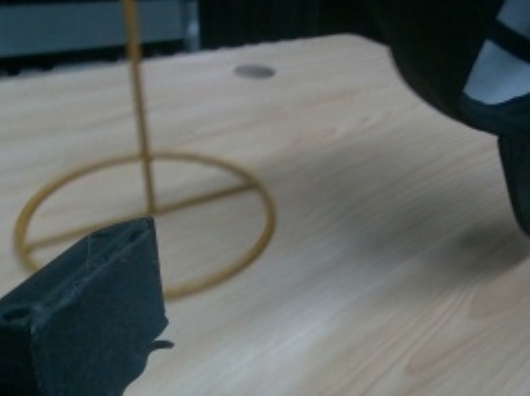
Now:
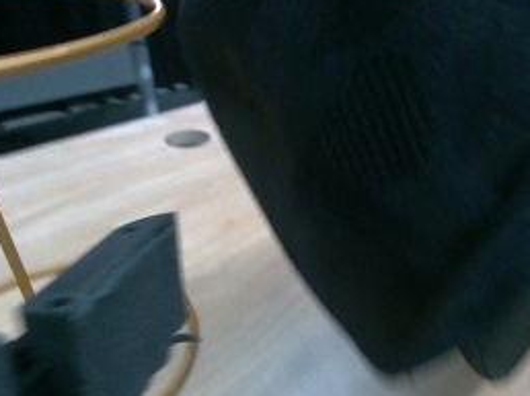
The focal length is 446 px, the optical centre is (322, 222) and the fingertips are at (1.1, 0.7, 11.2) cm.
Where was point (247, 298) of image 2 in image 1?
[316, 196]
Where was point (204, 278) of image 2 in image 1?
[275, 178]
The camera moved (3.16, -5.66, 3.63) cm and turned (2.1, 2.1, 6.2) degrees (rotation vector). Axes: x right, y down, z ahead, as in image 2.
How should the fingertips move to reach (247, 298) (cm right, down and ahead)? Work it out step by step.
Same point in image 1: (316, 196)
Lens distortion: small
Corrected for the turn = (316, 196) rotated by (-2.1, -2.1, -6.2) degrees = (298, 214)
Shift in y = 214 - 298 = -84 px
Pixels from centre = 214 - 222 = -8 px
Depth = (focal length × move down - pixels from centre × move ahead) / shift = (446 × (-5.66) - (-8) × 3.63) / (-84) = (-2524.36 - (-29.04)) / (-84) = -2495.32 / (-84) = 29.7 cm
Right of the camera = (x - centre x) × depth / focal length = (247 - 322) × 29.7 / 446 = -5.0 cm
Down from the camera = (y - centre y) × depth / focal length = (298 - 222) × 29.7 / 446 = 5.1 cm
Offset = (right, down, depth) - fingertips = (-5.0, 5.1, 29.7) - (1.1, 0.7, 11.2) = (-6.1, 4.4, 18.5) cm
Would closing now pinch that exact spot? no
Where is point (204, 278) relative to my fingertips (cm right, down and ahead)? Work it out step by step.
Same point in image 1: (275, 178)
Lens distortion: small
Corrected for the turn = (275, 178) rotated by (-2.1, -2.1, -6.2) degrees = (255, 200)
Shift in y = 200 - 278 = -78 px
Pixels from centre = 200 - 222 = -22 px
Depth = (focal length × move down - pixels from centre × move ahead) / shift = (446 × (-5.66) - (-22) × 3.63) / (-78) = (-2524.36 - (-79.86)) / (-78) = -2444.5 / (-78) = 31.3 cm
Right of the camera = (x - centre x) × depth / focal length = (204 - 322) × 31.3 / 446 = -8.3 cm
Down from the camera = (y - centre y) × depth / focal length = (278 - 222) × 31.3 / 446 = 3.9 cm
Offset = (right, down, depth) - fingertips = (-8.3, 3.9, 31.3) - (1.1, 0.7, 11.2) = (-9.4, 3.2, 20.1) cm
Would closing now pinch that exact spot? no
